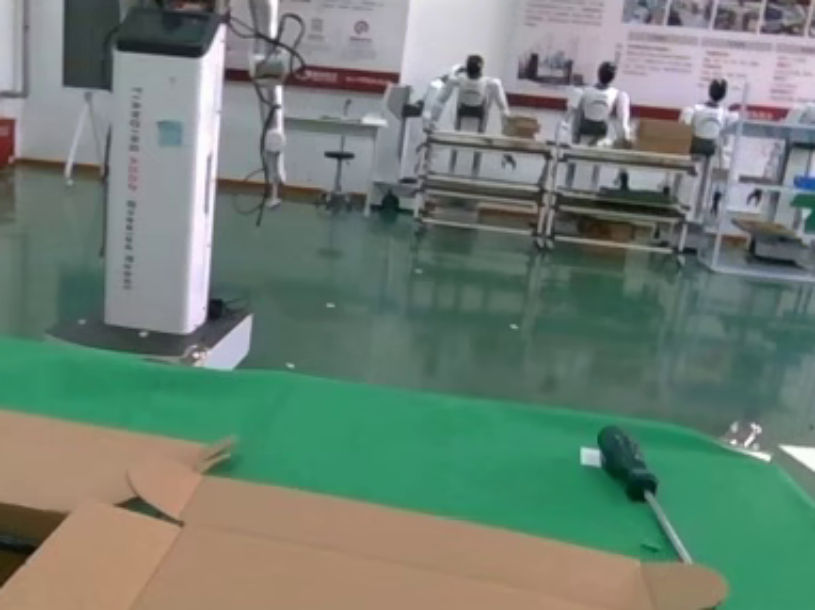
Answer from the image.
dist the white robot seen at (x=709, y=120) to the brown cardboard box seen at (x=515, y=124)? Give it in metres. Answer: Around 1.359 meters
